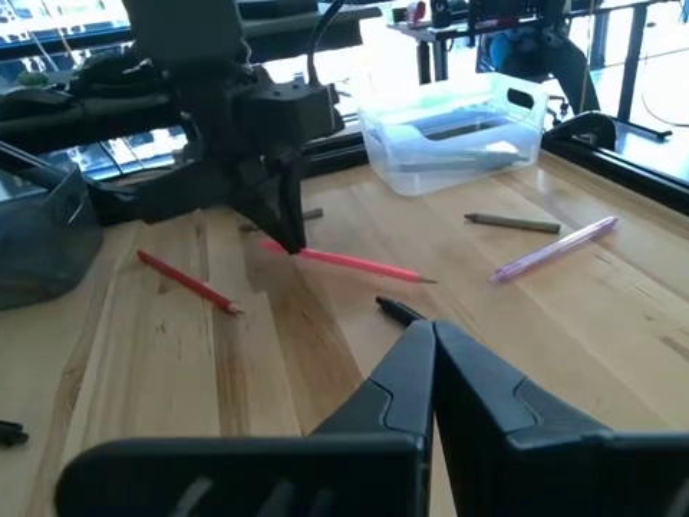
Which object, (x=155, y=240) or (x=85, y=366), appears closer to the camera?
(x=85, y=366)

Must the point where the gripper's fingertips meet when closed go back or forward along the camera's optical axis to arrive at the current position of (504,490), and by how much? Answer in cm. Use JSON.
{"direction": "back", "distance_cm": 5.2}

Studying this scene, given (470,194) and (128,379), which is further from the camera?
(470,194)

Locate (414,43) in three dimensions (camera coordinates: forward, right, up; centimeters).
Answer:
(264.2, 40.6, 123.8)

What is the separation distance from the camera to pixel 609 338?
0.282 m

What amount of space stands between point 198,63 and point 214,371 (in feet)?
0.644

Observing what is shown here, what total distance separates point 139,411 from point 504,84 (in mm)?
540

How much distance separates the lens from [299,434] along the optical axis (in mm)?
263

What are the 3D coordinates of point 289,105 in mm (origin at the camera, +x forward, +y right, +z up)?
(318, -36, 103)

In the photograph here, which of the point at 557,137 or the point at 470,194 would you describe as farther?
the point at 557,137

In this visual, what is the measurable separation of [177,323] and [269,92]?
0.188 meters

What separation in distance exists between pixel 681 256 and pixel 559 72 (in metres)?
2.996

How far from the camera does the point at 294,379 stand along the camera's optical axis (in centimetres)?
30.1

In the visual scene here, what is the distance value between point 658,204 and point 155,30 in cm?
43.4

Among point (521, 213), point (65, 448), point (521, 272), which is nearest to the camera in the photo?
point (65, 448)

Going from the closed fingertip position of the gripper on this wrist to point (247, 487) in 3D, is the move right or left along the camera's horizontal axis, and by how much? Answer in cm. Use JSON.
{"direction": "left", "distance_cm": 2.9}

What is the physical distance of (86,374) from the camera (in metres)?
0.340

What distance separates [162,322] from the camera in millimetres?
378

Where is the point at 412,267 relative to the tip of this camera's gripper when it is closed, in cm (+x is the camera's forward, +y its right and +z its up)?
(27.8, 3.6, 1.1)

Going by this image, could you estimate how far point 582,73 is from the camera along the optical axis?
2770 millimetres

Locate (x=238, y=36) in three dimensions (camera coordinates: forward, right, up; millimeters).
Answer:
(282, -62, 132)

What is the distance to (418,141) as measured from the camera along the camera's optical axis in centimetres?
46.6

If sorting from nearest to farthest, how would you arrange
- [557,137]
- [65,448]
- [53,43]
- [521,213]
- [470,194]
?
[65,448] < [521,213] < [470,194] < [557,137] < [53,43]

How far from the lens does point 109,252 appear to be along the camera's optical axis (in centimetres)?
49.8

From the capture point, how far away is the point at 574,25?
10.920 feet

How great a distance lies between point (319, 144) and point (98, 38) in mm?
3142

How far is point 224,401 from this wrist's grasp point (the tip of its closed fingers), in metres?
0.222
